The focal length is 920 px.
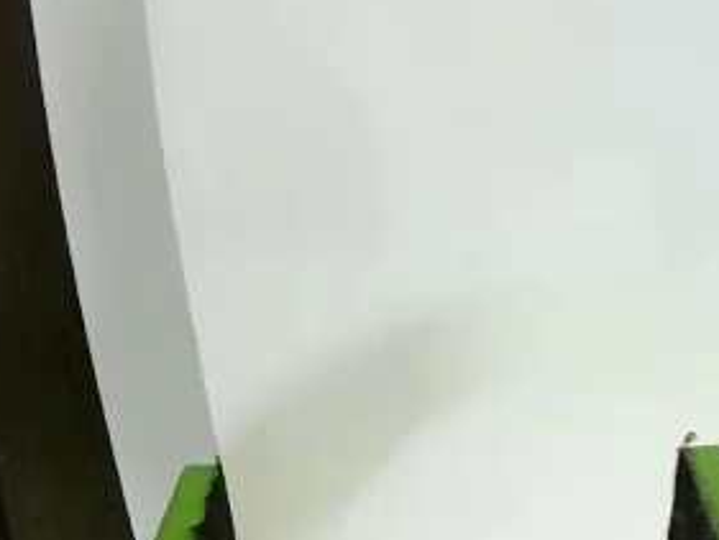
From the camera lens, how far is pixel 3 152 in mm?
172

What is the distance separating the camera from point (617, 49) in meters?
0.21

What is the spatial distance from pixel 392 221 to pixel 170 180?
5.0 cm

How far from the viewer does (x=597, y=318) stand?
227mm

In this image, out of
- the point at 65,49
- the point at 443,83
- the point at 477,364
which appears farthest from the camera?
the point at 477,364

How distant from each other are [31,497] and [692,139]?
18.0cm

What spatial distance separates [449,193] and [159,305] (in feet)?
0.22

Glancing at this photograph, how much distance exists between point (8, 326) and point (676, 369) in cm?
17.0

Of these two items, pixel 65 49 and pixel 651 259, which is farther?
pixel 651 259

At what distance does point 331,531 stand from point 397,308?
0.06 m

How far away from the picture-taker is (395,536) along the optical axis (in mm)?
225

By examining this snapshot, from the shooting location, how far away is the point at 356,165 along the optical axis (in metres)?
0.20

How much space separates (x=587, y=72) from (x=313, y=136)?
67 millimetres

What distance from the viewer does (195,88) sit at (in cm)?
18.1

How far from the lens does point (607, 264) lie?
224 millimetres

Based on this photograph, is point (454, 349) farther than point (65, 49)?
Yes

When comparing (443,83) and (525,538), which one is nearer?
(443,83)

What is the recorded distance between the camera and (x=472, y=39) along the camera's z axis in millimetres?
196

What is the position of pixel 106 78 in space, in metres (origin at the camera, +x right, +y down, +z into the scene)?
(-0.050, -0.037, 0.174)

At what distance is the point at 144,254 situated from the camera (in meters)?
0.19

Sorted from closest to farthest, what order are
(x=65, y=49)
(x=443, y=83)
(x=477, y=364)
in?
(x=65, y=49) < (x=443, y=83) < (x=477, y=364)

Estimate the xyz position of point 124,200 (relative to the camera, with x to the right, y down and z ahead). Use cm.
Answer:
(-4.8, -1.4, 18.2)

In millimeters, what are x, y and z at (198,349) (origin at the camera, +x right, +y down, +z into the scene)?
(-35, 17, 196)
